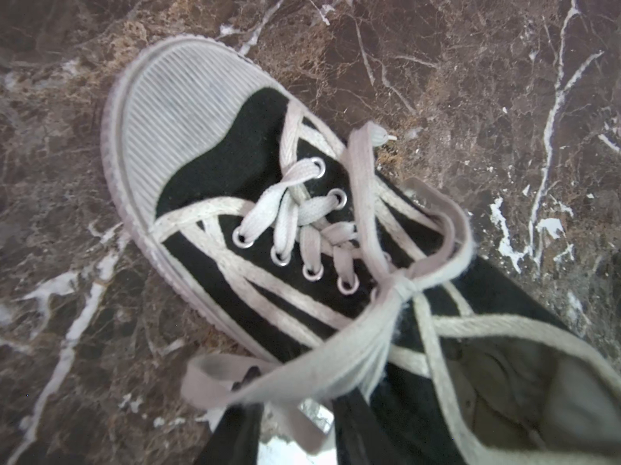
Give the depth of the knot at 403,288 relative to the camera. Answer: I'd say 3.1 inches.
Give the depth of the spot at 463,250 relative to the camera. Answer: I'd say 3.6 inches.
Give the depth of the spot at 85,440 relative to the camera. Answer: I'd say 4.1 inches.
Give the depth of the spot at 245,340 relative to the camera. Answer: I'd say 3.8 inches.
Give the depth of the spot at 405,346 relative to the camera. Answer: I'd say 3.3 inches.
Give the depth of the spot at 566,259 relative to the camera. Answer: I'd say 8.2 inches.
